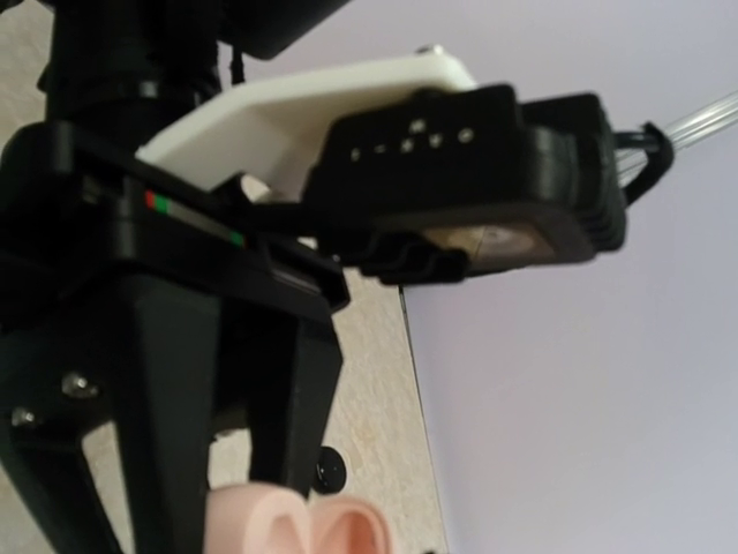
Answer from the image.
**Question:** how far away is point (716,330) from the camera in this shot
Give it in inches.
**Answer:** 27.0 inches

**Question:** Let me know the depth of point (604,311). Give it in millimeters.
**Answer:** 789 millimeters

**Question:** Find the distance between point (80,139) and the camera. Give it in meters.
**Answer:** 0.098 meters

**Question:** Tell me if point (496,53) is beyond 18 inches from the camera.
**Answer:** Yes

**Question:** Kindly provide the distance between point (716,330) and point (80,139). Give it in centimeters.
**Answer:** 78.1 centimeters

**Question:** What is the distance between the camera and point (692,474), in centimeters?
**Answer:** 63.2 centimeters

